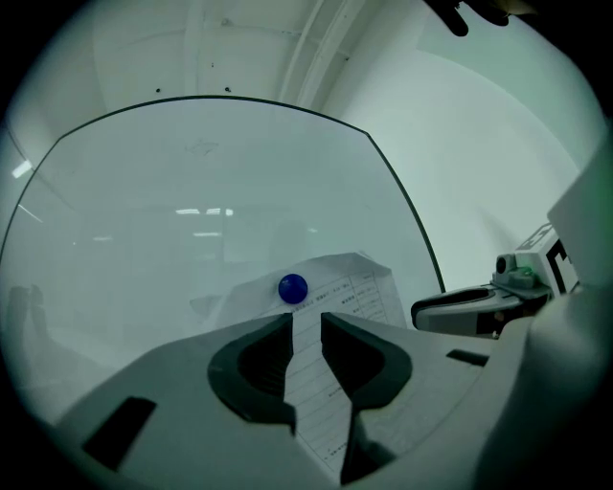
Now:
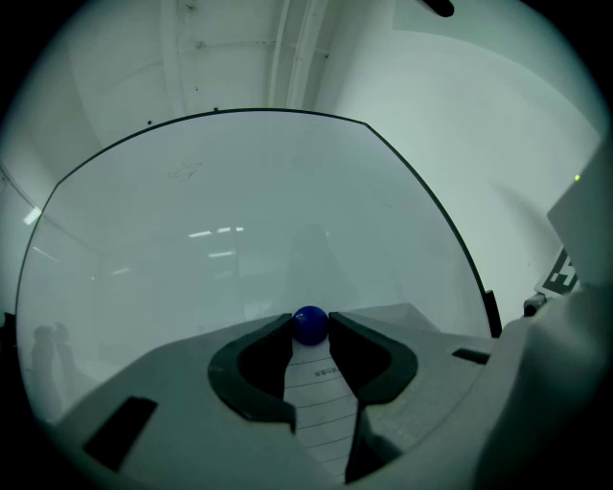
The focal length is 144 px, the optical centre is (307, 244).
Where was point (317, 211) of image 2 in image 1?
[310, 201]
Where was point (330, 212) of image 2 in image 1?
[320, 204]
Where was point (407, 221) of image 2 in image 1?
[383, 223]
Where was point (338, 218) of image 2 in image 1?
[325, 210]
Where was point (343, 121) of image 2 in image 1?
[347, 127]
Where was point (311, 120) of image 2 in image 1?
[319, 121]
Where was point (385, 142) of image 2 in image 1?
[381, 153]
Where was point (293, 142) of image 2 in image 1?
[300, 140]
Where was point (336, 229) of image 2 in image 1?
[322, 217]
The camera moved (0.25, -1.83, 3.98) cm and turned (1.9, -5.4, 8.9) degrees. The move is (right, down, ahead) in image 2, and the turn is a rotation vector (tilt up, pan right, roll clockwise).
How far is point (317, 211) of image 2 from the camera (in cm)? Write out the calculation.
Same point in image 1: (310, 201)
Lens distortion: small
With the camera's turn undone = (310, 201) rotated by (-1.9, 5.4, -8.9) degrees = (317, 205)
Parallax in y = 205 - 211 = -6 px, too small to triangulate
Depth by eye: about 16.2 cm
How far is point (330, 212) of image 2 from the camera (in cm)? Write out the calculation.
Same point in image 1: (320, 204)
Lens distortion: small
With the camera's turn undone = (320, 204) rotated by (-1.9, 5.4, -8.9) degrees = (328, 206)
Parallax in y = 206 - 212 = -6 px, too small to triangulate
Depth by eye: about 16.5 cm
